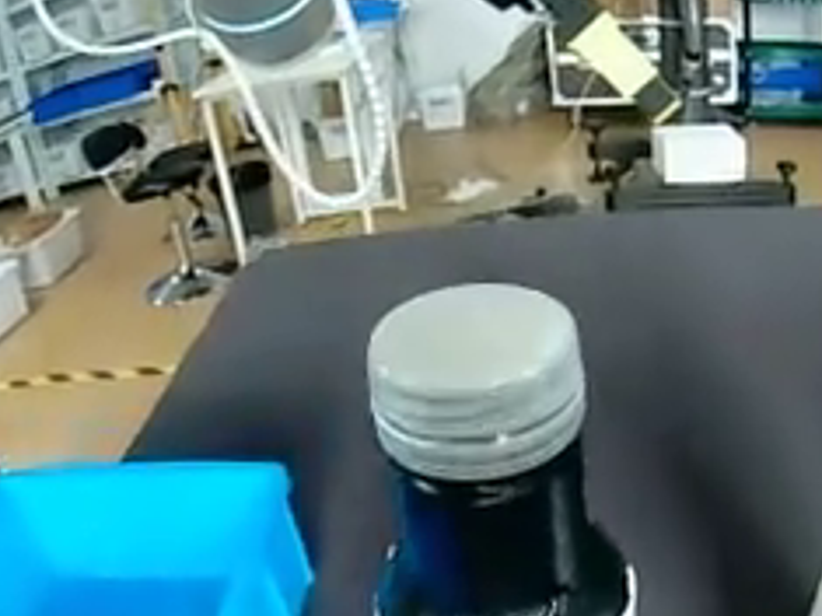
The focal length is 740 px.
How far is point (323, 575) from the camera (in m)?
0.35
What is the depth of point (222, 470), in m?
0.30
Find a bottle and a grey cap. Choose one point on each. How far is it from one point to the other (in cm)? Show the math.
Bottle: pixel (505, 600), depth ≈ 14.5 cm
Grey cap: pixel (473, 365), depth ≈ 12.6 cm
Gap in the image plane ≈ 4.6 cm
Depth gap = 14.5 − 12.6 = 1.9 cm
Straight-line distance = √(gap in the image plane² + depth gap²) = √(4.6² + 1.9²) = 5.0 cm
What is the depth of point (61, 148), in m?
3.79
